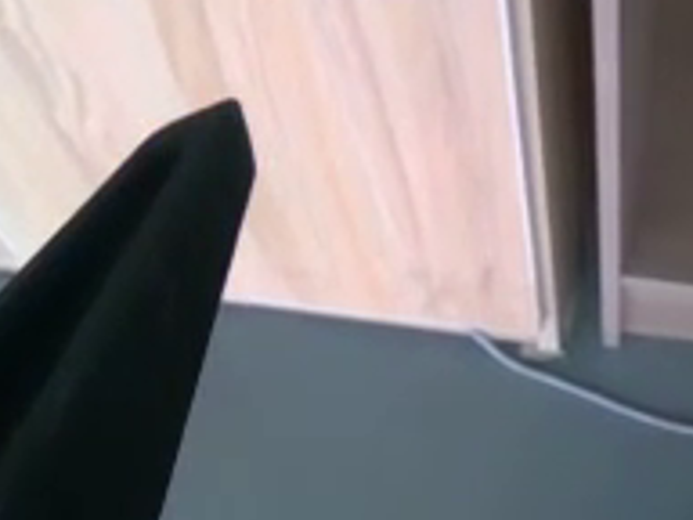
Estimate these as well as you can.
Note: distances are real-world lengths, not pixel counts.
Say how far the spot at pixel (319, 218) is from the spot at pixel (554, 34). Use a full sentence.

Going straight from the spot at pixel (319, 218) to the spot at pixel (554, 34) covers 0.262 metres.

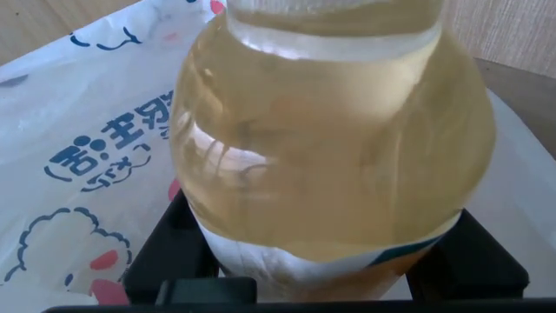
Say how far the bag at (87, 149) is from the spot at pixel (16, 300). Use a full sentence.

Going straight from the bag at (87, 149) to the spot at pixel (16, 300) covers 0.094 metres.

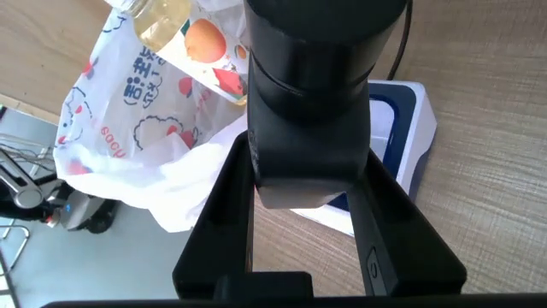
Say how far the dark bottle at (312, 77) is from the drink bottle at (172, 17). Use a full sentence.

Going straight from the dark bottle at (312, 77) to the drink bottle at (172, 17) covers 0.237 metres.

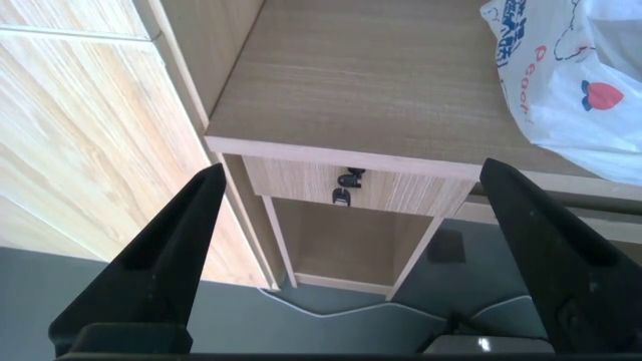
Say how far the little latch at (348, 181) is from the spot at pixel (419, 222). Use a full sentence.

Going straight from the little latch at (348, 181) to the spot at pixel (419, 222) covers 0.301 metres.

